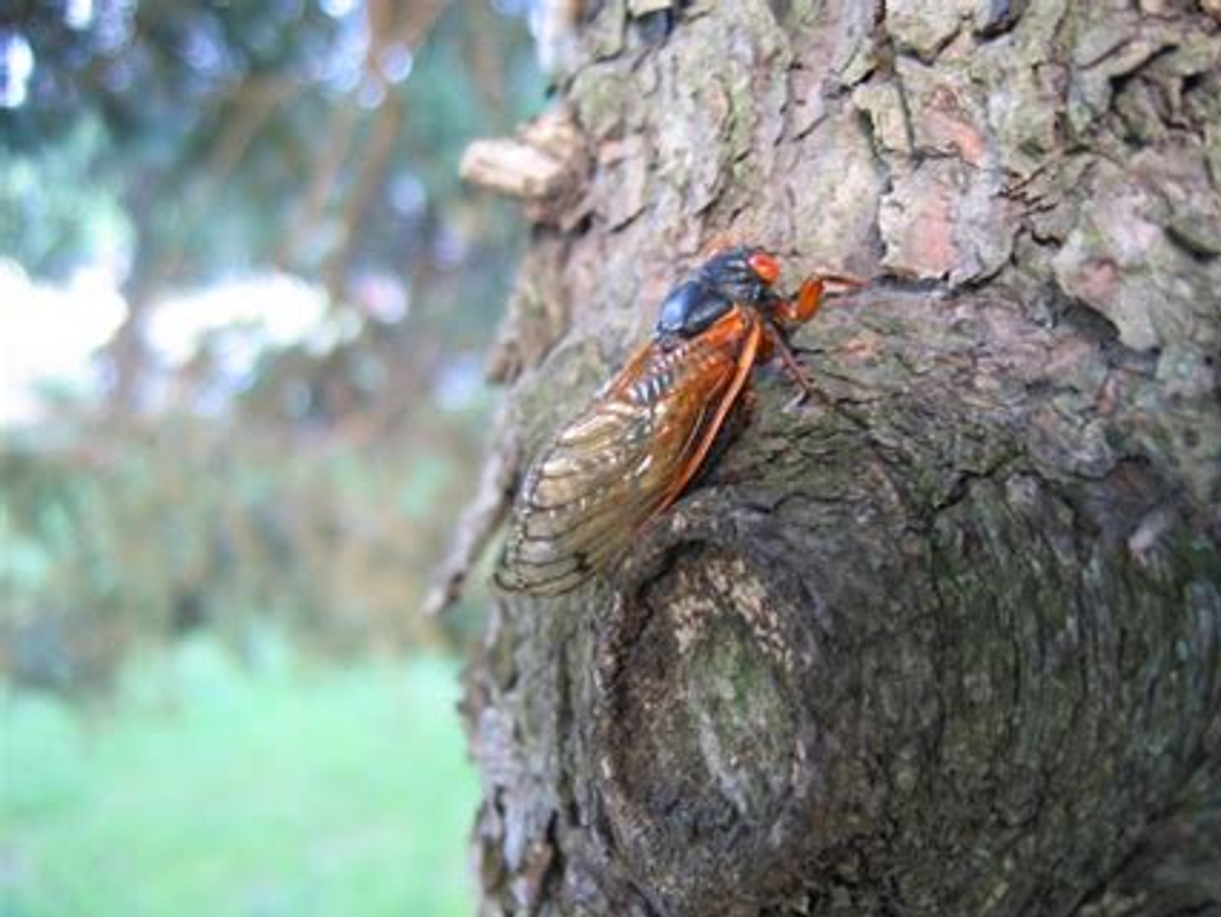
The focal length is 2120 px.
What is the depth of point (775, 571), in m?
0.166
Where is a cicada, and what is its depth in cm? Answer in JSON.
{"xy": [654, 419], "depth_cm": 18.4}
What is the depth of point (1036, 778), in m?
0.165
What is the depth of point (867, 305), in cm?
18.8
